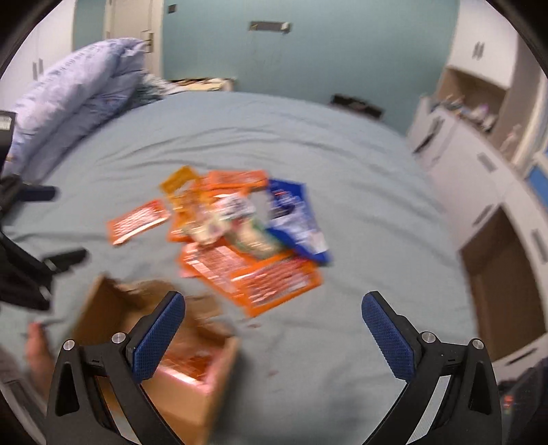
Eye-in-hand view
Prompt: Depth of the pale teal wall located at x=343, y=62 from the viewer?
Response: 45.8 inches.

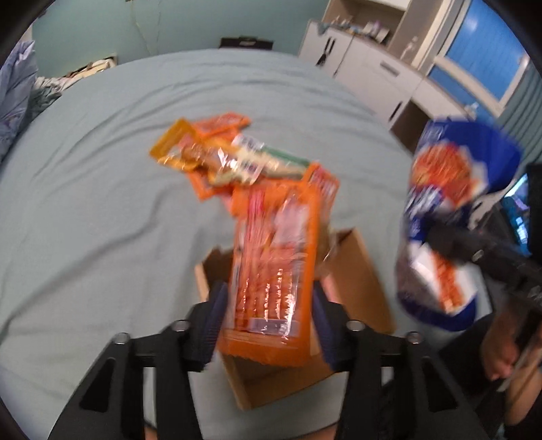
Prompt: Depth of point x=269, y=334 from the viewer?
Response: 3.9 inches.

